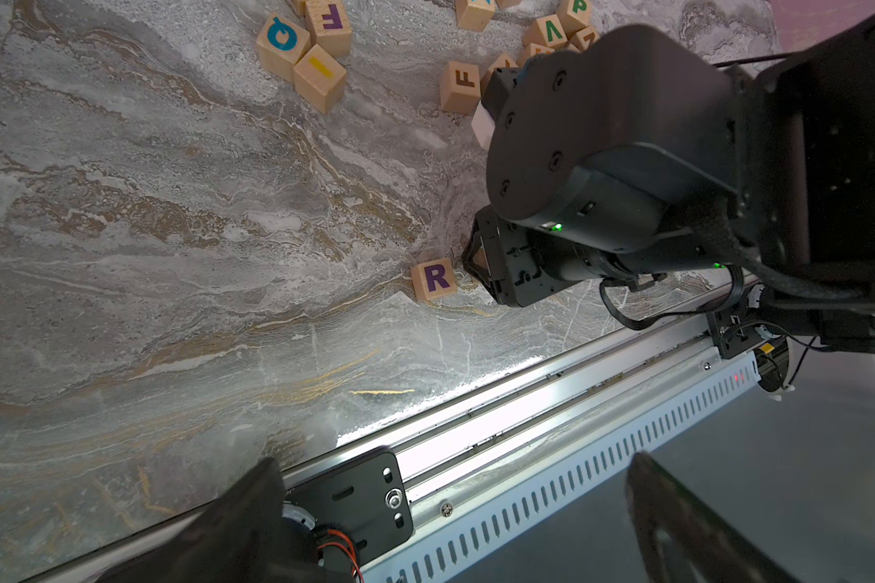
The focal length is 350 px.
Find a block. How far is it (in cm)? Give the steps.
Position in the image: (320, 74)
Edges: (304, 97), (336, 60)
Span in the image = √((336 − 304)² + (97 − 60)²) = 49 px
True span ≈ 3.8 cm
Depth = focal length × true span ÷ span in the image = 350 × 3.8 ÷ 49 = 27.1 cm
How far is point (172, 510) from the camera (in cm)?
24.0
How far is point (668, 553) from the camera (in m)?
0.080
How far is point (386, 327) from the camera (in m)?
0.304
